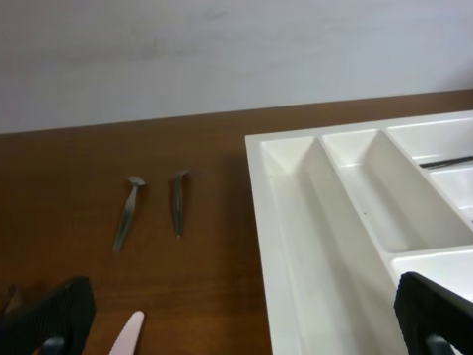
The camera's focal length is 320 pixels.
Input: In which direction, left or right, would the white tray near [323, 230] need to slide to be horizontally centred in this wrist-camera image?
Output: Left.
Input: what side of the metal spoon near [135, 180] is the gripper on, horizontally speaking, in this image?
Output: Right.
